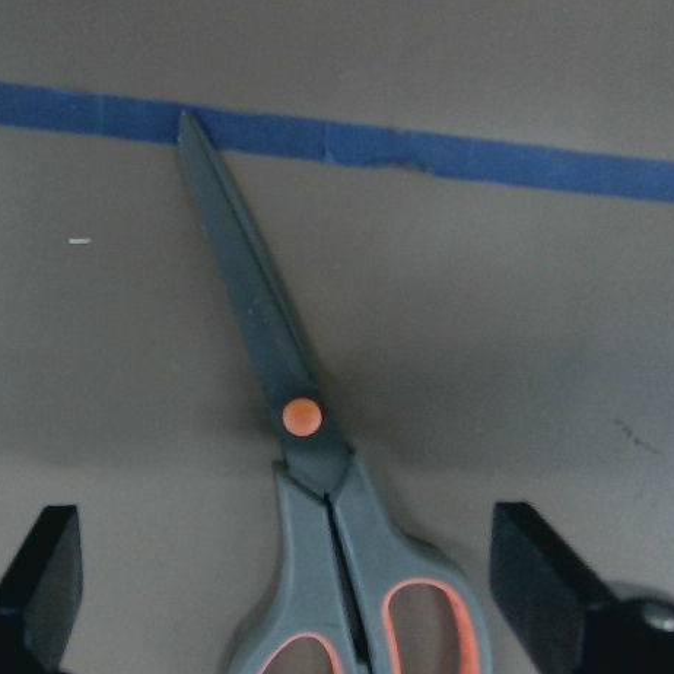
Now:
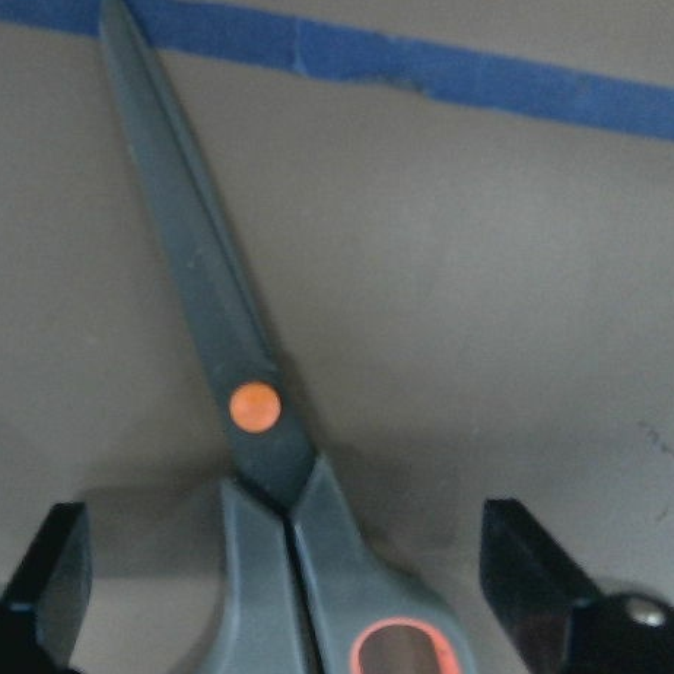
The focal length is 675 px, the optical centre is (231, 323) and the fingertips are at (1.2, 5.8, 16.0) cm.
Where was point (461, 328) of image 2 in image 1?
[464, 351]
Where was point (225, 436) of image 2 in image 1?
[279, 437]
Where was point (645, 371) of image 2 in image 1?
[618, 379]
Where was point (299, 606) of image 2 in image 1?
[340, 570]
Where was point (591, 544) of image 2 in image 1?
[581, 523]
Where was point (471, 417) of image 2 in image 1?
[474, 419]
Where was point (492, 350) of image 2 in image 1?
[489, 367]
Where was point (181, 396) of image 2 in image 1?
[242, 400]
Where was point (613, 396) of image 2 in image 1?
[592, 400]
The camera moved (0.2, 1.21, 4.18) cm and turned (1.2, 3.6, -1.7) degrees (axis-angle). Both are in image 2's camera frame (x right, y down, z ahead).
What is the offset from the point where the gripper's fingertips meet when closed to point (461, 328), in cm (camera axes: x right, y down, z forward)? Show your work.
Match in image 1: (464, 351)
Lens distortion: small
With the camera's turn undone = (464, 351) rotated by (-1.2, -3.6, 1.7) degrees = (417, 371)
Parallax in x = 417 - 461 = -44 px
Pixels from centre = 417 - 231 = 186 px
Depth = (focal length * move right - pixels from centre * move ahead) / parallax = (675 * 0.2 - 186 * 4.18) / (-44) = (135 - 777.48) / (-44) = -642.48 / (-44) = 14.6 cm
Right of the camera = (x - centre x) * depth / focal length = (461 - 231) * 14.6 / 675 = 5.0 cm
Down from the camera = (y - centre y) * depth / focal length = (328 - 323) * 14.6 / 675 = 0.1 cm
Offset = (right, down, depth) - fingertips = (5.0, 0.1, 14.6) - (1.2, 5.8, 16.0) = (3.8, -5.7, -1.4) cm
Would the fingertips close on that exact spot? no
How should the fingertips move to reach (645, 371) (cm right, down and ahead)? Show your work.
Match in image 1: (618, 379)
Lens distortion: small
With the camera's turn undone = (618, 379) rotated by (-1.2, -3.6, 1.7) degrees = (562, 402)
Parallax in x = 562 - 645 = -83 px
Pixels from centre = 562 - 231 = 331 px
Depth = (focal length * move right - pixels from centre * move ahead) / parallax = (675 * 0.2 - 331 * 4.18) / (-83) = (135 - 1383.58) / (-83) = -1248.58 / (-83) = 15.0 cm
Right of the camera = (x - centre x) * depth / focal length = (645 - 231) * 15.0 / 675 = 9.2 cm
Down from the camera = (y - centre y) * depth / focal length = (371 - 323) * 15.0 / 675 = 1.1 cm
Offset = (right, down, depth) - fingertips = (9.2, 1.1, 15.0) - (1.2, 5.8, 16.0) = (8.0, -4.7, -1.0) cm
Would the fingertips close on that exact spot? no
